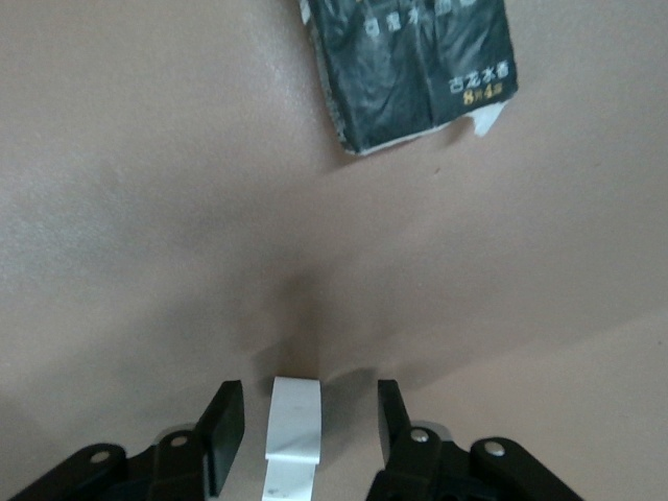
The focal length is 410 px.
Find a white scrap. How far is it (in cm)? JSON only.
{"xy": [294, 423], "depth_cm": 13.9}
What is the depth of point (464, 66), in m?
0.106
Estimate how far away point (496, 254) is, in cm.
15.2
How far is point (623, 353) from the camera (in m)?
0.167
